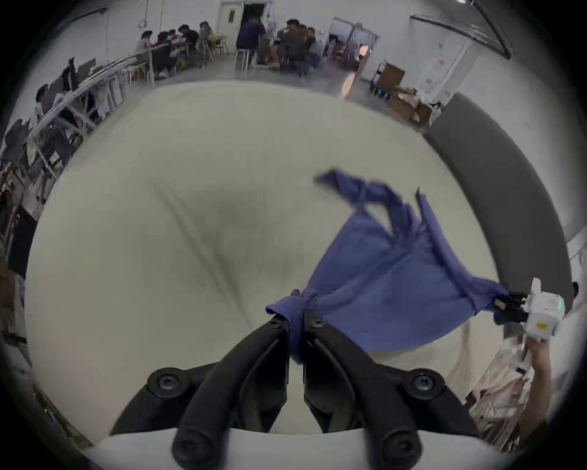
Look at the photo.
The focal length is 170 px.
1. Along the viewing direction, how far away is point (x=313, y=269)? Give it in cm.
About 27.4 centimetres from the camera.
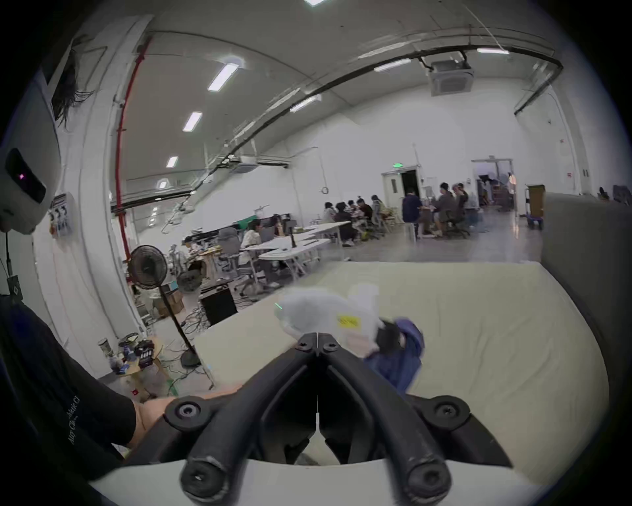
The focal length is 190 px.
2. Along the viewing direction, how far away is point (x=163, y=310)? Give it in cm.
About 234.6 centimetres from the camera.
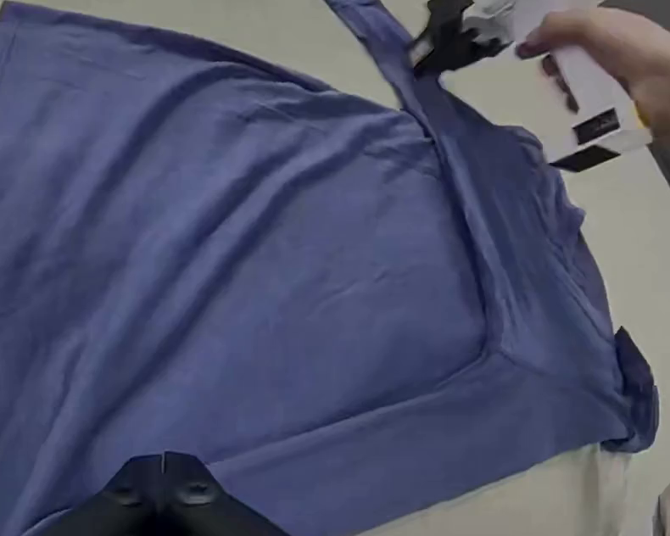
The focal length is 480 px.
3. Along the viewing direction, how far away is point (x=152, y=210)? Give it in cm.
About 25.2 centimetres from the camera.
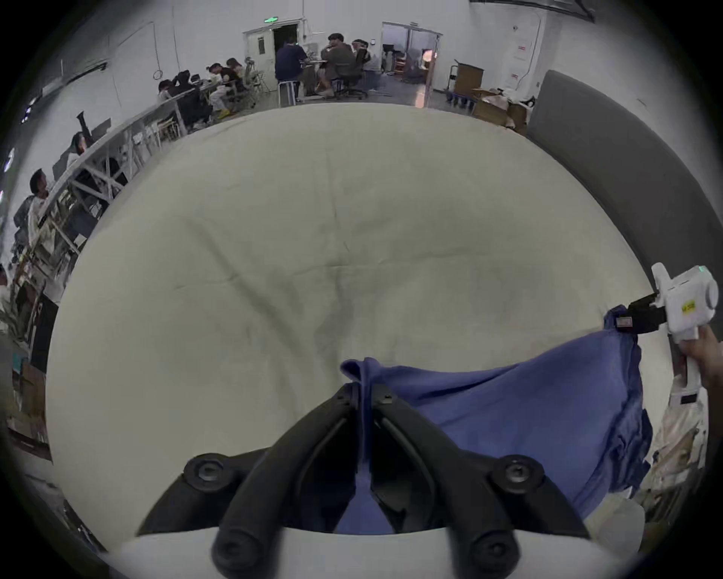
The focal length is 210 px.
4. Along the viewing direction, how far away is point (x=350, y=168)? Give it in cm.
About 35.3 centimetres from the camera.
